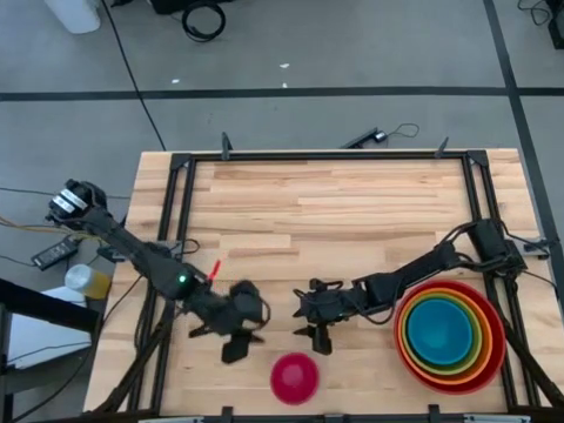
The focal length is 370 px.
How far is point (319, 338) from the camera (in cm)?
84.1
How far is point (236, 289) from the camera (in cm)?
86.1
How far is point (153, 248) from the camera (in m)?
0.89
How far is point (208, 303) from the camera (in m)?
0.68
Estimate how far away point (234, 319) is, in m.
0.70
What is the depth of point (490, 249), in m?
0.69
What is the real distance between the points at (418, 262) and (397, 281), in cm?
6.6
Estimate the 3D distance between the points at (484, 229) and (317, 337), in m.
0.43
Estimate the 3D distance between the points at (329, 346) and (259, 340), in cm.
16.0
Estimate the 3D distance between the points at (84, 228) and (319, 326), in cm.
52.2
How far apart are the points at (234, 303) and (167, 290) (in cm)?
14.5
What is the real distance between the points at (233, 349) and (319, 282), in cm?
26.4
